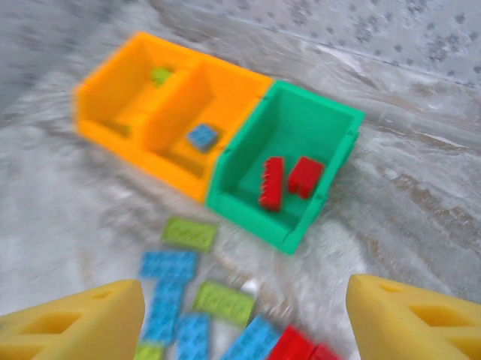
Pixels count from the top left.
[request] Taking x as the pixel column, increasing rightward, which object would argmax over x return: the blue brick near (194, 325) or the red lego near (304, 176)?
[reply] the red lego
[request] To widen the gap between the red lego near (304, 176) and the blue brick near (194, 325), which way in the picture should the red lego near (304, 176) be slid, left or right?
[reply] right
